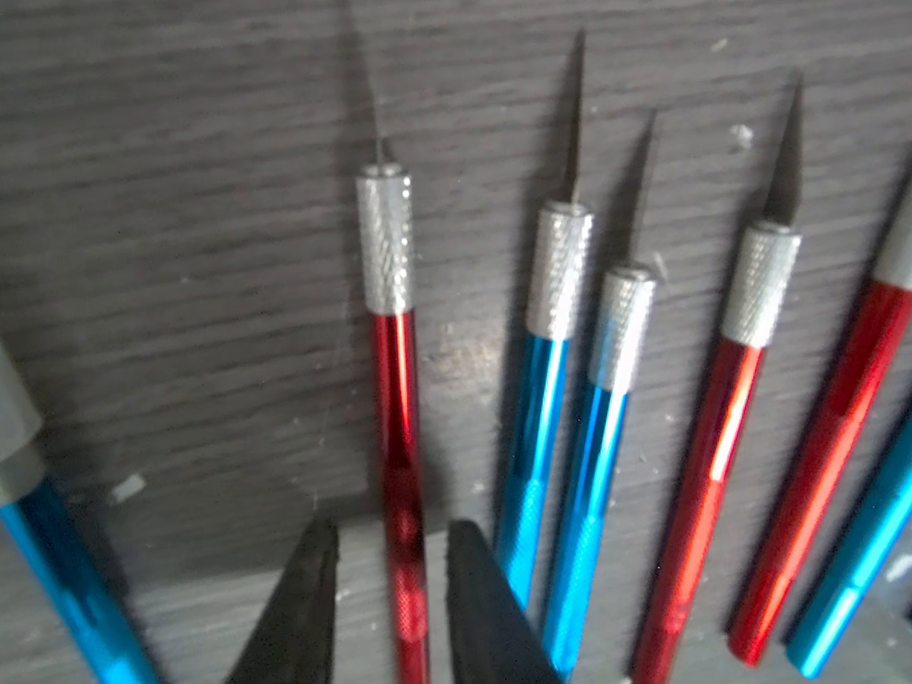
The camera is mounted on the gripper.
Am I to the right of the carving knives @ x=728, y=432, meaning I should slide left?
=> No
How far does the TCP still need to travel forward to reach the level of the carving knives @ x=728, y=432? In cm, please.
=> Approximately 1.0 cm.
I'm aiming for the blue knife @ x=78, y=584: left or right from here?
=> From what I can see, left.
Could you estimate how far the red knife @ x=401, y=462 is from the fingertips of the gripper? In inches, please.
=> That's about 0.9 in.
